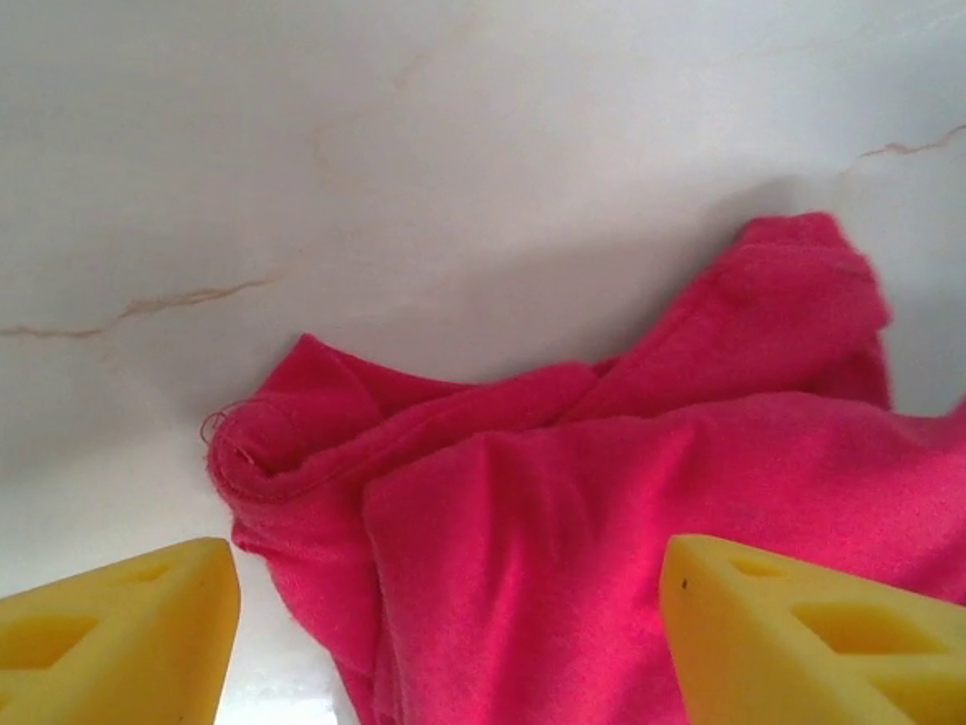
What side-to-side motion aligns the claw with the pink cloth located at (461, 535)? Answer in a sentence.
Relative to the jaws, the side-to-side position of the pink cloth is 0.2cm to the right.
Project the fingertip-to-pink cloth vector onto the approach axis: how long is it? Answer in a sentence.
In the pointing direction, the distance still to close between the jaws and the pink cloth is 1.3cm.
